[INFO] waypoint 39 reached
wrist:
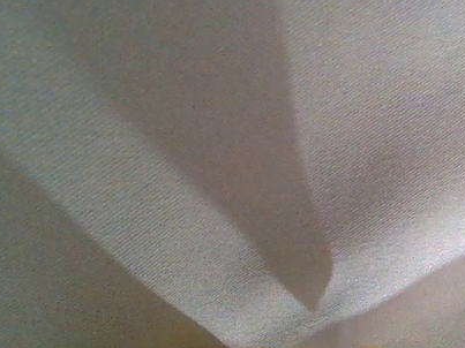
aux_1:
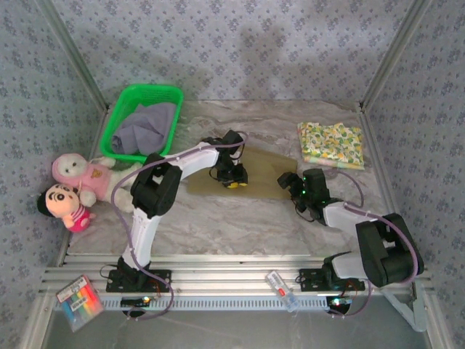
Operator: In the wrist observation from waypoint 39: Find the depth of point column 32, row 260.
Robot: Approx. 6.9 centimeters
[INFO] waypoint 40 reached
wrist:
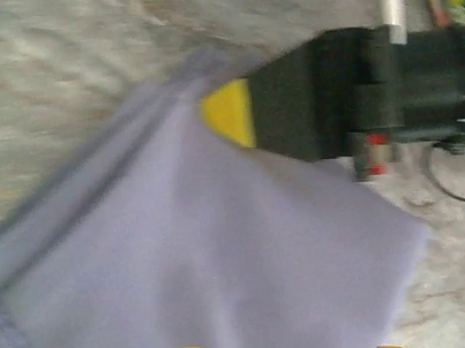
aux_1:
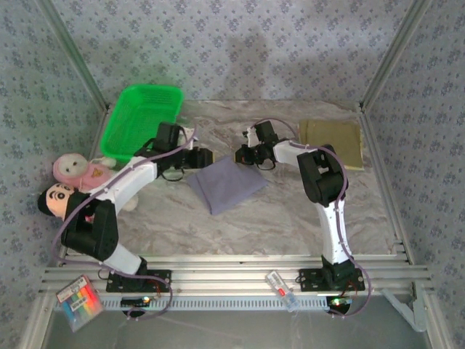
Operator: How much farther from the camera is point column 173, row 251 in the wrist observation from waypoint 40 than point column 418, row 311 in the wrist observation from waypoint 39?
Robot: 13.6 centimeters
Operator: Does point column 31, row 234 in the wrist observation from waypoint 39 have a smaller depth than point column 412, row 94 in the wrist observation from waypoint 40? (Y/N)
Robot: Y
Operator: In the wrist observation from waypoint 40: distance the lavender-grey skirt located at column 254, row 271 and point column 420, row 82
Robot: Approx. 12.8 centimeters
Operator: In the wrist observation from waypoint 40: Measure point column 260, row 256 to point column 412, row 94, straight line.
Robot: Approx. 11.5 centimeters
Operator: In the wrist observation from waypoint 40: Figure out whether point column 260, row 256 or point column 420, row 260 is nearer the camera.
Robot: Point column 260, row 256
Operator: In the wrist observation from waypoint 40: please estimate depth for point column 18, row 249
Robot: Approx. 20.7 centimeters
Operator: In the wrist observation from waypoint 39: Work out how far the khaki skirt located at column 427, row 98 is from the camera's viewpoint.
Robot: Approx. 7.8 centimeters
